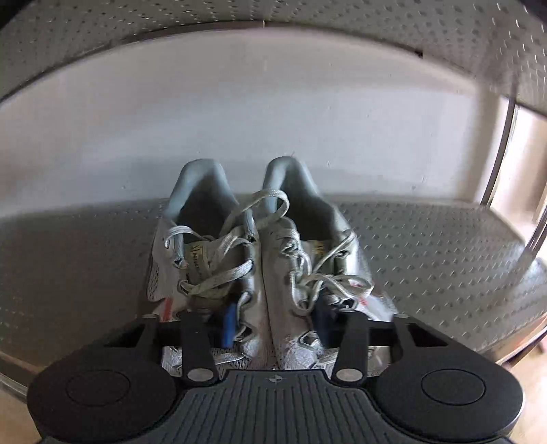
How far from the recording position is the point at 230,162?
34.2 cm

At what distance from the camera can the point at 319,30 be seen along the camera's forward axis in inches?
9.61

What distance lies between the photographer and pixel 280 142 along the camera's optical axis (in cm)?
33.4

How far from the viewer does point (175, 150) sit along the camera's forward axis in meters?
0.318

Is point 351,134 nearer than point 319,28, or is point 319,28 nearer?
point 319,28

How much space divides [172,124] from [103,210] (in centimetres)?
18.1

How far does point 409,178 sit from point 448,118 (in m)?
0.136

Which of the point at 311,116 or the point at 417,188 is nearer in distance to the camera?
the point at 311,116

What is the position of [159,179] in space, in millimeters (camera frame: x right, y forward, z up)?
(-177, 342, 89)

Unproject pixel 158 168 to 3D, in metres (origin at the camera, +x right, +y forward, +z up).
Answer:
(-0.174, 0.331, 0.102)

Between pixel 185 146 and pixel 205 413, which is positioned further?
pixel 185 146

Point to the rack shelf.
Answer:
(444, 260)

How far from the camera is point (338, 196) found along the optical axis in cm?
40.3

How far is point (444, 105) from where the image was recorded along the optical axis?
1.031 feet

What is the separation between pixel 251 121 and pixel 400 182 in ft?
0.888

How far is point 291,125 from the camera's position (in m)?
0.320

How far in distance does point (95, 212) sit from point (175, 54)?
268 millimetres

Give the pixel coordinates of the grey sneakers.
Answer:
(267, 273)

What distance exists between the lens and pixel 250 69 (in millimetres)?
267
